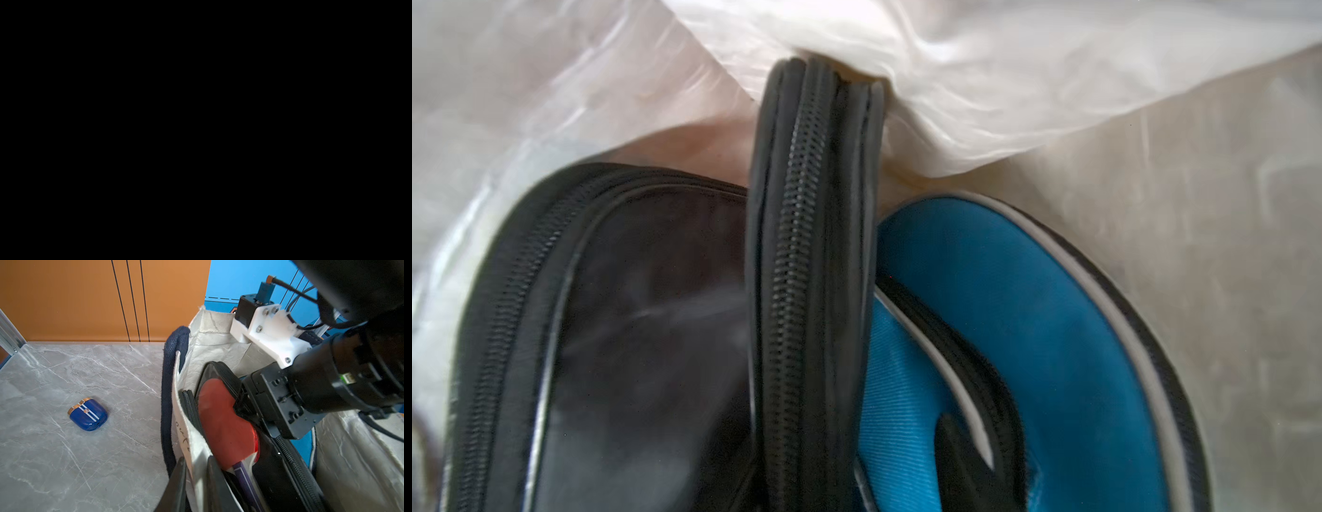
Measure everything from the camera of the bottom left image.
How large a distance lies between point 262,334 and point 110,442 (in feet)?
1.13

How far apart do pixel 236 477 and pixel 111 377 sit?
400 millimetres

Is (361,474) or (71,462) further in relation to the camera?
(71,462)

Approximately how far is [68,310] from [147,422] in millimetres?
418

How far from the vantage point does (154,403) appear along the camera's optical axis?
380 millimetres

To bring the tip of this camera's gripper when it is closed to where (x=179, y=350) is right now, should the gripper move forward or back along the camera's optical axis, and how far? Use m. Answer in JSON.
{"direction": "forward", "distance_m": 0.050}

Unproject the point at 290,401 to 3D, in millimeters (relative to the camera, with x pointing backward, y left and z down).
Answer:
(-130, -86, 15)

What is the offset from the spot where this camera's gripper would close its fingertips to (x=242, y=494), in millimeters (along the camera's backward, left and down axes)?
(-71, -53, 72)

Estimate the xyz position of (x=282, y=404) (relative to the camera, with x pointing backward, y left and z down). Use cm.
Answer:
(-12.7, -7.7, 1.7)

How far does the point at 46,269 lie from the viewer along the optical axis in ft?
1.18

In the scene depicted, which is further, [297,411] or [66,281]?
[66,281]

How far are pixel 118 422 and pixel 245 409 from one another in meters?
0.30

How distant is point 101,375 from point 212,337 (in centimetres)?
35.5

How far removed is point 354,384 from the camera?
0.318 ft

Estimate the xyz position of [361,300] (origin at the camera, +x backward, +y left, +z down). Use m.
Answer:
(-0.076, -0.089, -0.042)

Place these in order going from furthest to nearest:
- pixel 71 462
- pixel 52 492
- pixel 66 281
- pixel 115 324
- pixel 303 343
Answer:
1. pixel 115 324
2. pixel 66 281
3. pixel 71 462
4. pixel 52 492
5. pixel 303 343

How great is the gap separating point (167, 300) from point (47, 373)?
401 millimetres

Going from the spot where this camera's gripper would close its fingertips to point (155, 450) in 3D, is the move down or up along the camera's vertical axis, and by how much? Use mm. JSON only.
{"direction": "down", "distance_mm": 86}

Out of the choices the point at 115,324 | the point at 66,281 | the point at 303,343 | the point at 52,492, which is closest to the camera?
the point at 303,343

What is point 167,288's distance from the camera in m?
0.45

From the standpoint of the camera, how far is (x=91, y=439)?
0.30 metres

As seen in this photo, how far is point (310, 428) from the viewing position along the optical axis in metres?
0.13

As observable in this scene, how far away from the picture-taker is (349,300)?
8.1cm

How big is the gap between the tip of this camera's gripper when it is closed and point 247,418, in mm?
94

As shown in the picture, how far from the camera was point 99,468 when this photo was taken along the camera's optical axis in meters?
0.27

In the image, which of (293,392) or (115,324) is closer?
(293,392)

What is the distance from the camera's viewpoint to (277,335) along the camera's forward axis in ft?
0.52
